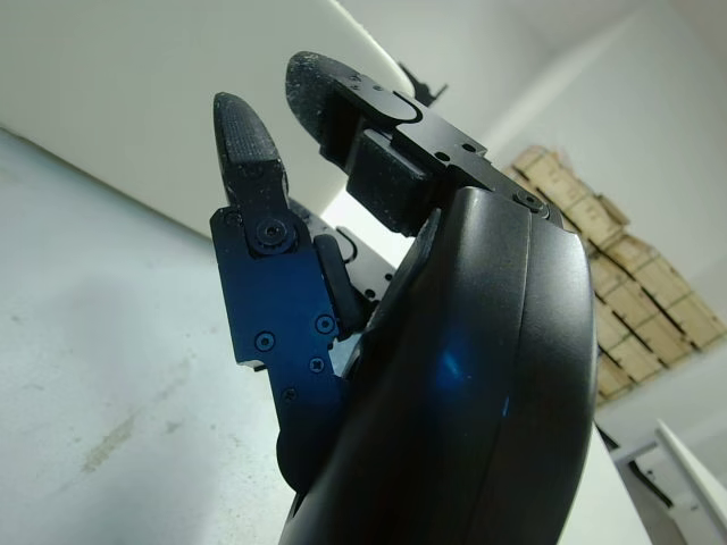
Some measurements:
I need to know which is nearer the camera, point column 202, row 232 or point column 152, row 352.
point column 152, row 352
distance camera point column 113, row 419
about 13 cm
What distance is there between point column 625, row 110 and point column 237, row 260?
about 277 cm
